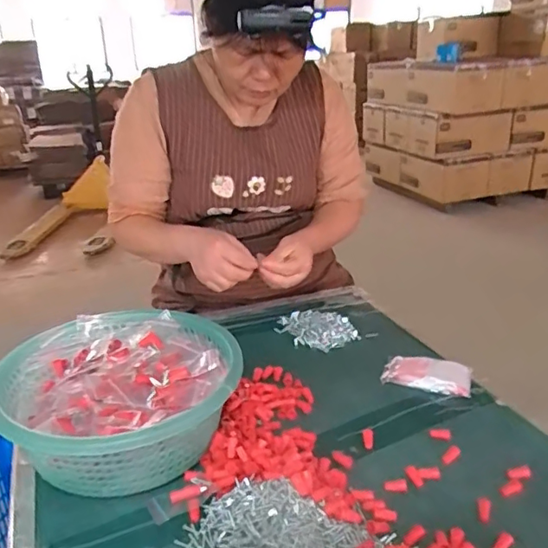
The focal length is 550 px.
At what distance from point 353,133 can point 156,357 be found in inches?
26.23

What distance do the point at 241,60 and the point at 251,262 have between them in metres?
0.33

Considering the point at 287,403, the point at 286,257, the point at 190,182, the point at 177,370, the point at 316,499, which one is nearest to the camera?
the point at 316,499

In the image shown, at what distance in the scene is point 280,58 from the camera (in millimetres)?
905

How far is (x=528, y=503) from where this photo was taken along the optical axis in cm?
54.9

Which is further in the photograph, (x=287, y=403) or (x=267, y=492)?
(x=287, y=403)

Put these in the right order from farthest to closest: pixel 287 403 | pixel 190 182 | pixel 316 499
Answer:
pixel 190 182
pixel 287 403
pixel 316 499

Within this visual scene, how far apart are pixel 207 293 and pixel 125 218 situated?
0.22 meters

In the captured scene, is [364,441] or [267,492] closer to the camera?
[267,492]

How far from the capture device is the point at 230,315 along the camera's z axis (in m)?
0.98

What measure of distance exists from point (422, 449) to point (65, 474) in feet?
1.28

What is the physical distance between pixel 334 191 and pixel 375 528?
76.0 cm

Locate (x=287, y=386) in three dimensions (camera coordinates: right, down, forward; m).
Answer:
(0.019, 0.153, 0.738)

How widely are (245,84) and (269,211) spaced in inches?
9.50

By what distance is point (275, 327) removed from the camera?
92.4cm

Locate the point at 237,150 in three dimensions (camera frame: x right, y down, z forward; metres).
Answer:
(-0.068, -0.232, 1.021)

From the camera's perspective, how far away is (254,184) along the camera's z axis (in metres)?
1.02

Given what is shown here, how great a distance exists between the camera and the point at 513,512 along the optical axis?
0.54 m

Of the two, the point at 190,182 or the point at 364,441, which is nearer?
the point at 364,441

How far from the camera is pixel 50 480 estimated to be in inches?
22.81

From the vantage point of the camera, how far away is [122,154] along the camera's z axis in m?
1.04

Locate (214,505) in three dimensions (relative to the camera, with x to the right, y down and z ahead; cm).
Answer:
(-6.0, 23.1, 54.3)

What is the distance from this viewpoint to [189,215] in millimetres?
1055
